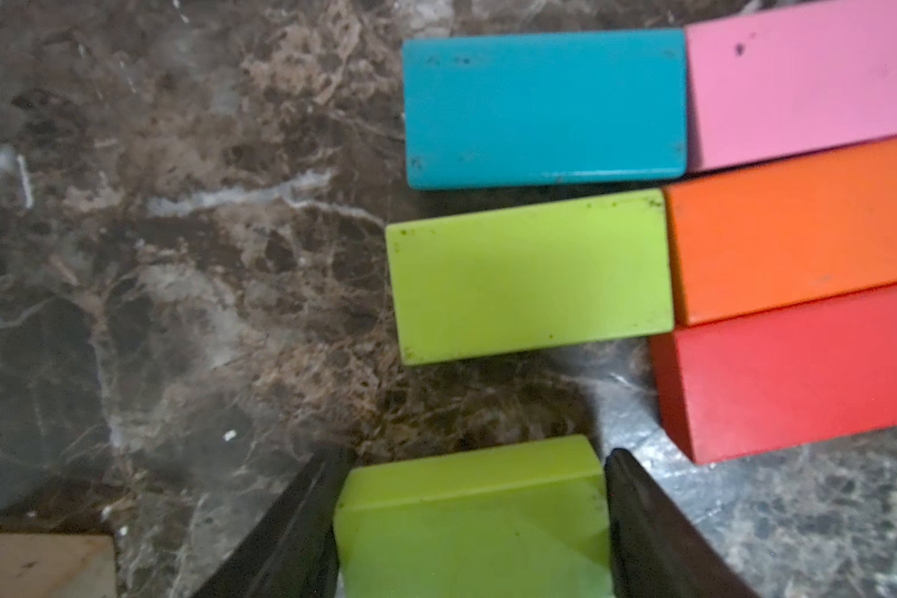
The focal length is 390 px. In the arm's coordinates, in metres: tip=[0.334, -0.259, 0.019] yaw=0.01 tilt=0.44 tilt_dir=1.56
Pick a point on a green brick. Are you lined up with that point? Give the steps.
Green brick: at (489, 521)
Where the gripper would land: (471, 469)
Gap right in the image: about 0.003 m
Gap up in the image: about -0.003 m
Image right, in the arm's axes = (cos(yaw), sin(yaw)) = (cos(0.01), sin(0.01)) = (1.000, 0.010)
Image up, in the arm's axes = (-sin(yaw), cos(yaw)) = (-0.010, 1.000)
Move = gap right * image right + gap up * image up = 0.003 * (1.000, 0.010) + (-0.003) * (-0.010, 1.000) = (0.003, -0.003) m
Target = tip + move = (0.334, -0.259) + (0.003, -0.003) = (0.337, -0.262) m
Distance to move = sqrt(0.003^2 + (-0.003)^2) = 0.004 m
Lined up (within 0.02 m)? 0.004 < 0.02, so yes
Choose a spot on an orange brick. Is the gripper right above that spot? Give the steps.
Orange brick: at (837, 222)
Where the gripper would land: (471, 469)
Gap right in the image: about 0.079 m
Gap up in the image: about 0.055 m
Image right, in the arm's axes = (cos(yaw), sin(yaw)) = (cos(0.01), sin(0.01)) = (1.000, 0.010)
Image up, in the arm's axes = (-sin(yaw), cos(yaw)) = (-0.010, 1.000)
Move = gap right * image right + gap up * image up = 0.079 * (1.000, 0.010) + 0.055 * (-0.010, 1.000) = (0.078, 0.056) m
Target = tip + move = (0.334, -0.259) + (0.078, 0.056) = (0.412, -0.203) m
Distance to move = sqrt(0.078^2 + 0.056^2) = 0.096 m
Lined up (within 0.02 m)? 0.096 >= 0.02, so no
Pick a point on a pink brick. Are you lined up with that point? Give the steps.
Pink brick: at (864, 67)
Where the gripper would land: (471, 469)
Gap right in the image: about 0.083 m
Gap up in the image: about 0.086 m
Image right, in the arm's axes = (cos(yaw), sin(yaw)) = (cos(0.01), sin(0.01)) = (1.000, 0.010)
Image up, in the arm's axes = (-sin(yaw), cos(yaw)) = (-0.010, 1.000)
Move = gap right * image right + gap up * image up = 0.083 * (1.000, 0.010) + 0.086 * (-0.010, 1.000) = (0.082, 0.087) m
Target = tip + move = (0.334, -0.259) + (0.082, 0.087) = (0.416, -0.172) m
Distance to move = sqrt(0.082^2 + 0.087^2) = 0.120 m
Lined up (within 0.02 m)? 0.120 >= 0.02, so no
